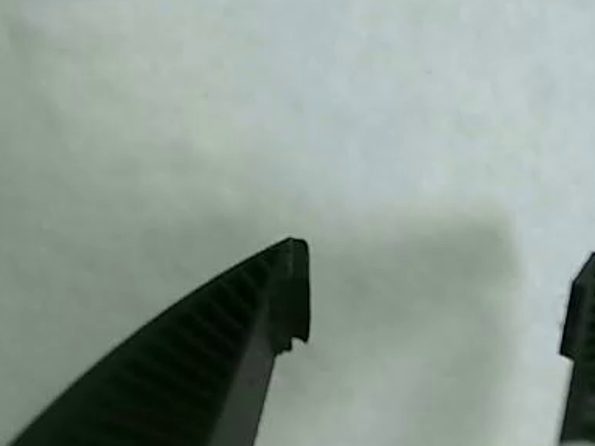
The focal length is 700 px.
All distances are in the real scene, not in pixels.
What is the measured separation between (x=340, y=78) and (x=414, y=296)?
1.76 inches

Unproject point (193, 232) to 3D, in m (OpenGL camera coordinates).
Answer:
(-0.020, -0.002, -0.139)

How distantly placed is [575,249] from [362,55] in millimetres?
56

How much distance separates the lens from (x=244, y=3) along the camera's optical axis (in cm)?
13.8

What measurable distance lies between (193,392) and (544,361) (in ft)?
0.246

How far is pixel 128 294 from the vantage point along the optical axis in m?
0.140

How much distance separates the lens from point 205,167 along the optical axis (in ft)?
0.456

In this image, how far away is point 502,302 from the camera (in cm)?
13.6

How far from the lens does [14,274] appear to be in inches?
5.57

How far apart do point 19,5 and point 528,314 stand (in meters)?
0.117

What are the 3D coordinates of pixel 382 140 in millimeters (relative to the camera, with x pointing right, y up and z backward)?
(17, 16, -137)

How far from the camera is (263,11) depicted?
0.138m

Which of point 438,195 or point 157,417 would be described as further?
point 438,195

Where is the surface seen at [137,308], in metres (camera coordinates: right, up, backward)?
(-0.031, -0.016, -0.140)

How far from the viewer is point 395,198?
0.137 meters

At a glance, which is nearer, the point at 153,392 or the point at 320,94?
the point at 153,392

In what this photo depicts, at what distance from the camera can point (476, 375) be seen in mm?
137

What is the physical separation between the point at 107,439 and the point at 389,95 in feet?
0.270

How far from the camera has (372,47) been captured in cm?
13.7
